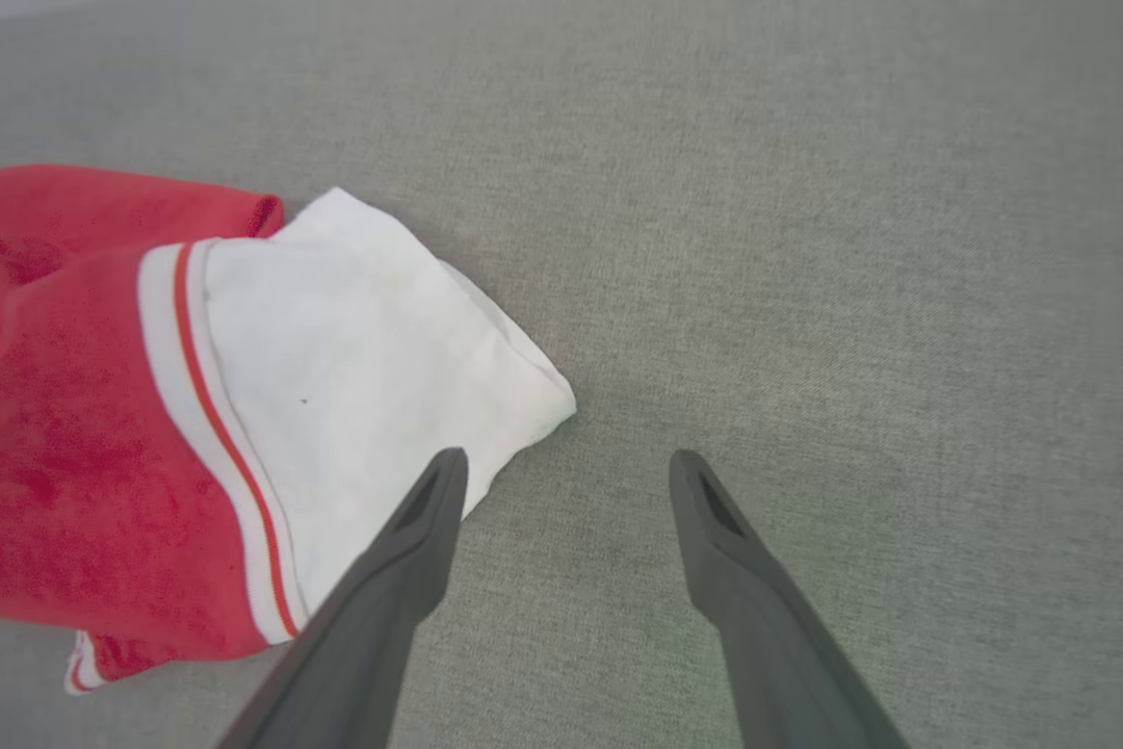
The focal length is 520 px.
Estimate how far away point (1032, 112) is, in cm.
19.0
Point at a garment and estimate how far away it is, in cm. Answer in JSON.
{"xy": [121, 513], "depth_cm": 16.1}
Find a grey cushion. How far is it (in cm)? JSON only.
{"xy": [837, 220], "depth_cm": 18.4}
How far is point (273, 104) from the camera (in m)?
0.245
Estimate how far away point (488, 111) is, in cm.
22.2
